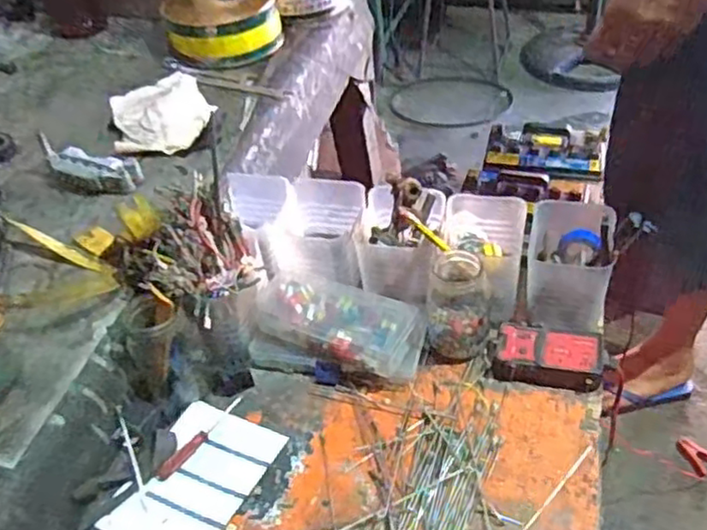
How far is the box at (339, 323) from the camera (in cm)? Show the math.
Edge pixels: (256, 301), (421, 353)
Physical span ≈ 17.7 cm
Apparent span = √((421 - 256)² + (353 - 301)²) = 173 px
Focal length ≈ 670 px
Depth = focal length · physical span / apparent span = 670 · 17.7 / 173 = 68.5 cm
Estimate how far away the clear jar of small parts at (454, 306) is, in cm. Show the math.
Edge pixels: (457, 248), (457, 363)
Physical span ≈ 11.5 cm
Apparent span = 363 - 248 = 115 px
Depth = focal length · physical span / apparent span = 670 · 11.5 / 115 = 67.0 cm
